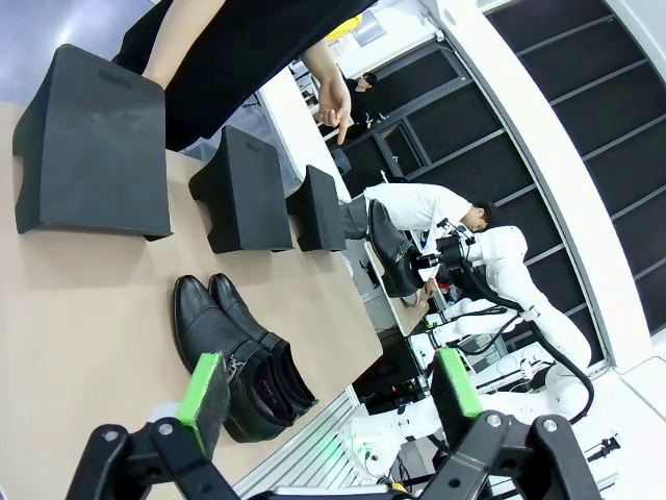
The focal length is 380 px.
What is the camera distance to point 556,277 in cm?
422.1

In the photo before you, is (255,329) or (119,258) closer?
(119,258)

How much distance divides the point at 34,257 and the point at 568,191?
4.856 meters

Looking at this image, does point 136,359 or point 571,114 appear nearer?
point 136,359

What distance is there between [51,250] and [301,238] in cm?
74.3

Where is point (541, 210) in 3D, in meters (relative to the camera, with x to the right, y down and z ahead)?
(2.669, -0.571, 4.291)

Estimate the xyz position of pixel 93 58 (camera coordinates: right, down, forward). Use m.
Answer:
(-0.325, -0.267, 0.389)

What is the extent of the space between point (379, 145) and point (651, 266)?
13.199 ft

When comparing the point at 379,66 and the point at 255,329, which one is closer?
the point at 255,329

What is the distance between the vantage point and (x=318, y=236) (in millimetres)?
1033

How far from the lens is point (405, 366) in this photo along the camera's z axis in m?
2.102

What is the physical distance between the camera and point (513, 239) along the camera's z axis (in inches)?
35.90

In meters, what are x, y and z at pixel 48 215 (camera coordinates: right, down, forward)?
(-0.305, -0.044, 0.323)

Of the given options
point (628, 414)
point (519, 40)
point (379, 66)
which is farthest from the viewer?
point (379, 66)

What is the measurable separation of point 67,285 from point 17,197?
12.9cm

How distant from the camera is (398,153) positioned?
505.7 centimetres

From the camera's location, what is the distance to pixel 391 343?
216.5 centimetres

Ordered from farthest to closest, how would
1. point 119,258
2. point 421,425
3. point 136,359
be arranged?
point 421,425 → point 119,258 → point 136,359

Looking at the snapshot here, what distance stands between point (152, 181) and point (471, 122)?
16.215 ft

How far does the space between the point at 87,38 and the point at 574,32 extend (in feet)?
17.662

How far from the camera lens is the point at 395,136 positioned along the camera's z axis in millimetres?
5049

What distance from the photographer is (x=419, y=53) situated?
477.6 cm

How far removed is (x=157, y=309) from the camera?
497 mm
